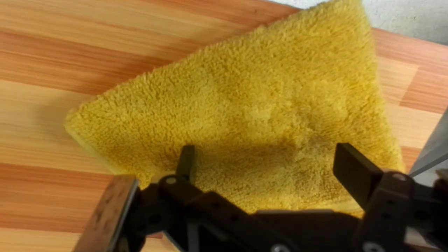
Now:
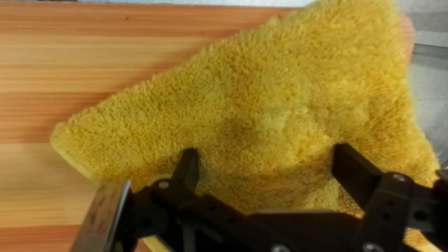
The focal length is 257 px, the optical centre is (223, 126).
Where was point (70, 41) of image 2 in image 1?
[199, 22]
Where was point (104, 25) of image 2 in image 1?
[233, 14]
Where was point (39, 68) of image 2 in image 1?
[164, 39]
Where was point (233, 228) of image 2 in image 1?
on the gripper
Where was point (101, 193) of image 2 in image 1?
on the gripper
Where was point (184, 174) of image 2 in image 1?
on the gripper
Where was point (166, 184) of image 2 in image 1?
on the gripper
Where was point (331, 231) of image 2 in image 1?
on the gripper
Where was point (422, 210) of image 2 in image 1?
on the gripper
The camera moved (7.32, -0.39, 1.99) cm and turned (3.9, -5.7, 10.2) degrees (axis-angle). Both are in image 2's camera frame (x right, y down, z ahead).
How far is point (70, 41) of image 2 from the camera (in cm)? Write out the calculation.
Same point in image 1: (199, 22)
Lens distortion: small
Corrected for the turn = (199, 22) rotated by (-3.9, 5.7, -10.2) degrees = (209, 46)
Parallax in x = 209 - 70 = 139 px
Pixels from centre = 209 - 223 = -14 px
Depth = (focal length · move right - pixels from centre · move ahead) / parallax = (257 · 7.32 - (-14) · 1.99) / 139 = (1881.24 - (-27.86)) / 139 = 1909.1 / 139 = 13.7 cm
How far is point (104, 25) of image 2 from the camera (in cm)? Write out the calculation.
Same point in image 1: (233, 14)
Lens distortion: small
Corrected for the turn = (233, 14) rotated by (-3.9, 5.7, -10.2) degrees = (240, 31)
Parallax in x = 240 - 104 = 136 px
Pixels from centre = 240 - 223 = 17 px
Depth = (focal length · move right - pixels from centre · move ahead) / parallax = (257 · 7.32 - 17 · 1.99) / 136 = (1881.24 - 33.83) / 136 = 1847.41 / 136 = 13.6 cm
